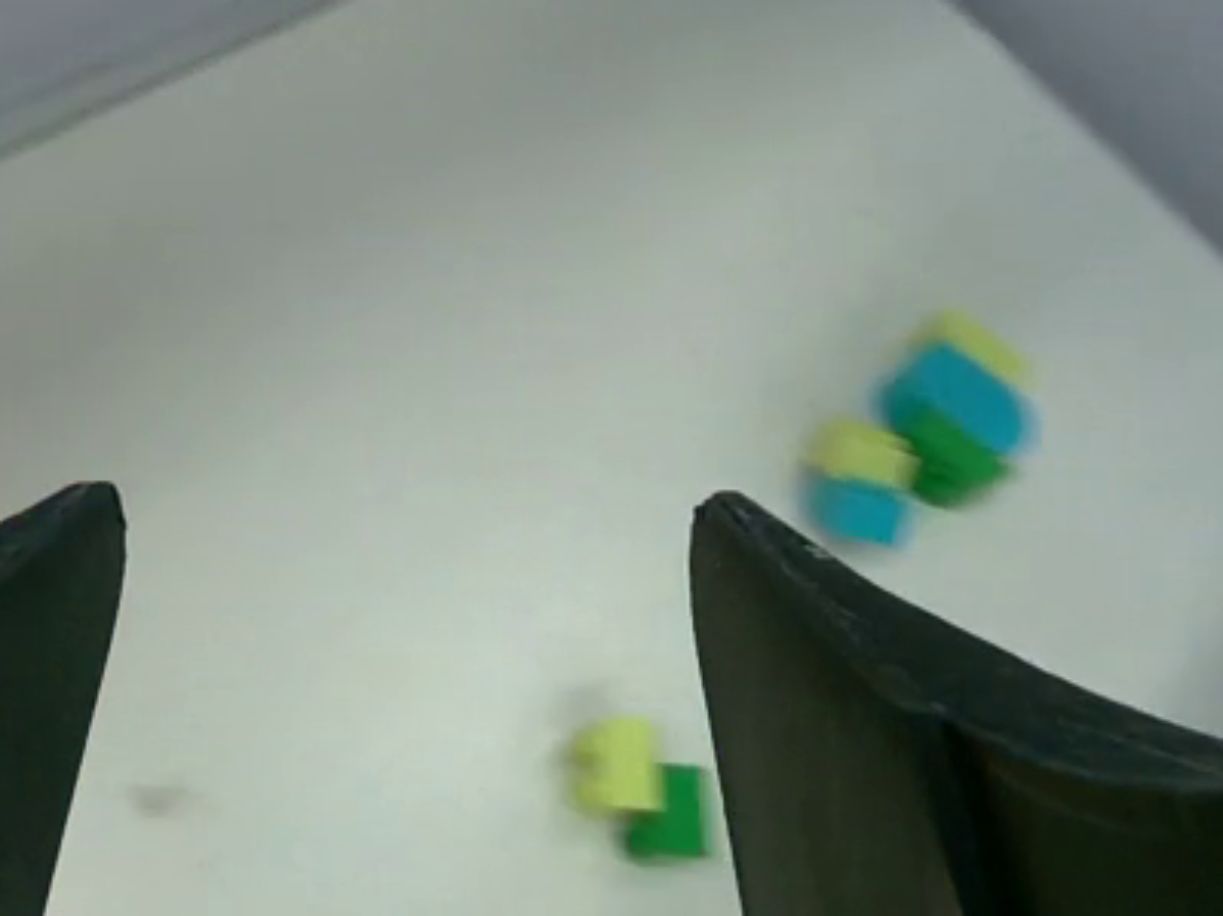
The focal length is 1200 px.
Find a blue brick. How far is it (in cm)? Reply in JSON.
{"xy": [939, 381], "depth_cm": 53.5}
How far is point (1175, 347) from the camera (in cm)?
62.3
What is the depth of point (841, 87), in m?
0.66
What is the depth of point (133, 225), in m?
0.51
